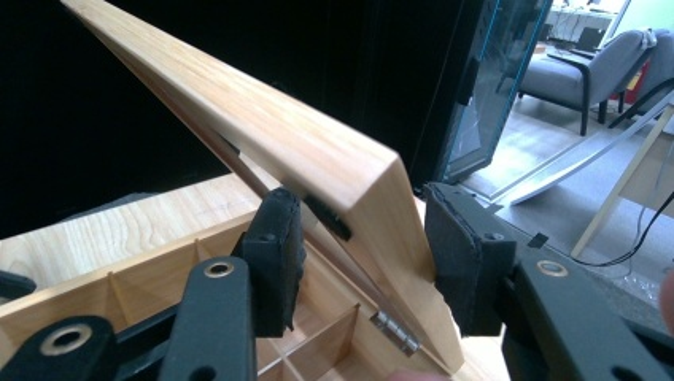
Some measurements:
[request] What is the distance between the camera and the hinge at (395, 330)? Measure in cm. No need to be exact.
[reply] That's 25 centimetres.
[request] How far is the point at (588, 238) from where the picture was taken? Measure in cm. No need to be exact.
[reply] The point at (588, 238) sits about 148 centimetres away.
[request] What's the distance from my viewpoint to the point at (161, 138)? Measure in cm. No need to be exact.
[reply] Around 121 centimetres.
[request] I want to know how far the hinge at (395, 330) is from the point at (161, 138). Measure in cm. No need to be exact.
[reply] Roughly 120 centimetres.
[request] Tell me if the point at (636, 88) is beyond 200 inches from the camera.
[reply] No
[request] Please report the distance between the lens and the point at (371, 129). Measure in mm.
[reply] I'd say 1610 millimetres.
